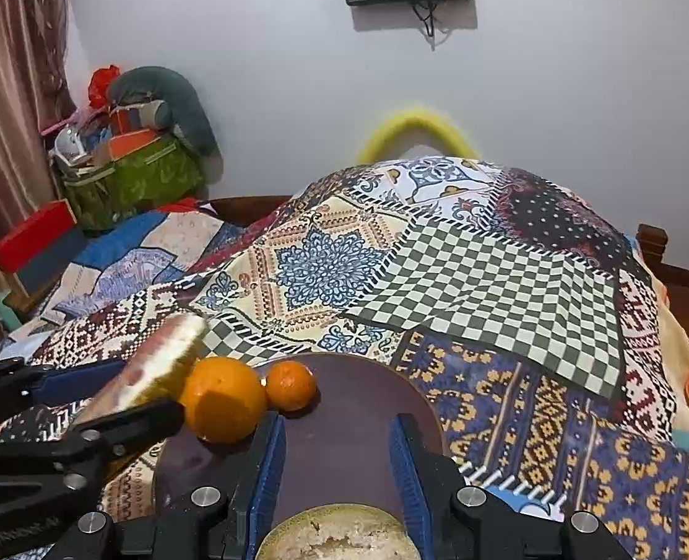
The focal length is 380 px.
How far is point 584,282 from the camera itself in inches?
14.63

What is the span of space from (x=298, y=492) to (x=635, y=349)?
332 mm

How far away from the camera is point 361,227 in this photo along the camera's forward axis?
481mm

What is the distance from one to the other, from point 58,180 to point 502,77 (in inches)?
76.63

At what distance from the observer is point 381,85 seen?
123.2 centimetres

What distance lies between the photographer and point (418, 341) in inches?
12.43

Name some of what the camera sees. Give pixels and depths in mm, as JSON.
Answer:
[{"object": "patchwork cloth", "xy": [500, 292], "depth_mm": 368}]

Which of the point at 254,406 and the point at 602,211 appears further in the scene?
the point at 602,211

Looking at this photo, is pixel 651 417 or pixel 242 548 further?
pixel 651 417

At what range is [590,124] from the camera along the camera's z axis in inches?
40.26

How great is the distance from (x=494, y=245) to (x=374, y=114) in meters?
1.04

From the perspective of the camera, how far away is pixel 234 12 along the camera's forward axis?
1.19 m

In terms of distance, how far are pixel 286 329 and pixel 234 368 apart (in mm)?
114

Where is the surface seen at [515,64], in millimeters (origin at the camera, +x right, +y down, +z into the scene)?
(552, -718, 1018)

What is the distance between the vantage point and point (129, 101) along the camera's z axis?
1.37 m

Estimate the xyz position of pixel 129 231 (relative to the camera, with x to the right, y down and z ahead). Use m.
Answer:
(-0.604, -0.153, 0.962)

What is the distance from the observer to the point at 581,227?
1.435 ft

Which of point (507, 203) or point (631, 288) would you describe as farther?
point (507, 203)
